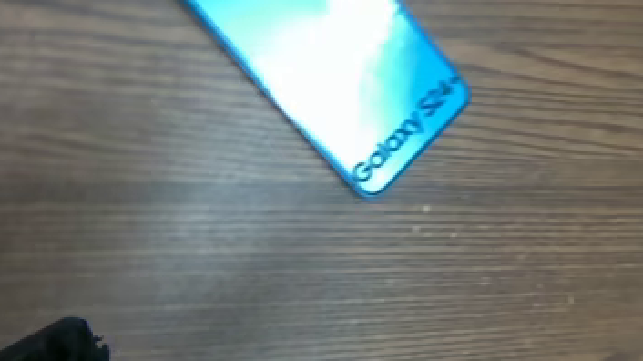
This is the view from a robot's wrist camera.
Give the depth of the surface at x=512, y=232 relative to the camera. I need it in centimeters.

29.8

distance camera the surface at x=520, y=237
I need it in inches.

11.8

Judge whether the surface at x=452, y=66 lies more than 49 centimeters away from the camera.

no

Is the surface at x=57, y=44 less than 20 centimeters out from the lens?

no

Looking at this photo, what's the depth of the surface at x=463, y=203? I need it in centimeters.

29.1

